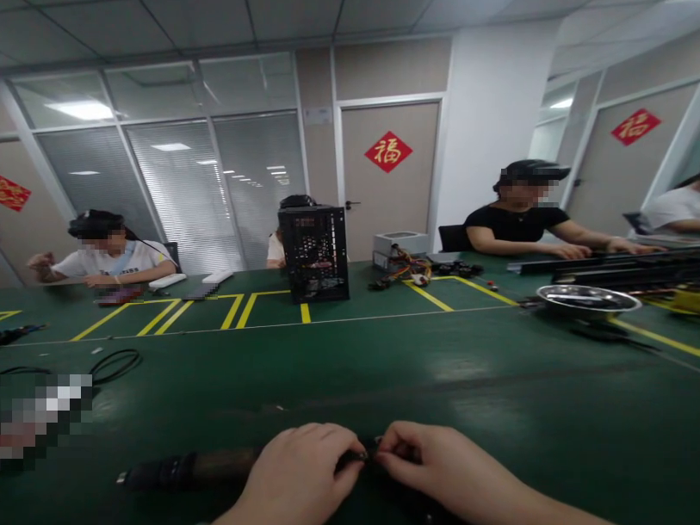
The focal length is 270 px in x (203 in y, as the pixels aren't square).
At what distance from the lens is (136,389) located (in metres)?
0.398

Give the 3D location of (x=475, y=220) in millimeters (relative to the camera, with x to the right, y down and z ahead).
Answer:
(593, -269, 1474)

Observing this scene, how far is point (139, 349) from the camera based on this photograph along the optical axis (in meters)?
0.506

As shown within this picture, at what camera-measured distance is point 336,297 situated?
79.8cm

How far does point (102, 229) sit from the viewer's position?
41.74 inches

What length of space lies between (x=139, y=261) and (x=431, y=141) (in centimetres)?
286.5

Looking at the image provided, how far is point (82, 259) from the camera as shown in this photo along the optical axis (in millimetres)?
1104

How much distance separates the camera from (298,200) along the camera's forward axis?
129.9 centimetres

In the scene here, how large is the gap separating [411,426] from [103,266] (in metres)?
1.578

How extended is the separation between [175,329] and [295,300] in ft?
1.133

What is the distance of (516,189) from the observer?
4.715ft

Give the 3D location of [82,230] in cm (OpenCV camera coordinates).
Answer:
(-120.3, -20.1, 100.8)

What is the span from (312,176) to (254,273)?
1895 mm

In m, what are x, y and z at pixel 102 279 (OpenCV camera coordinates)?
(-1.067, 0.090, 0.967)

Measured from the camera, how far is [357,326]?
2.132ft

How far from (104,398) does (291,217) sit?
24.83 inches

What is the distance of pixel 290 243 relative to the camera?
2.308 ft
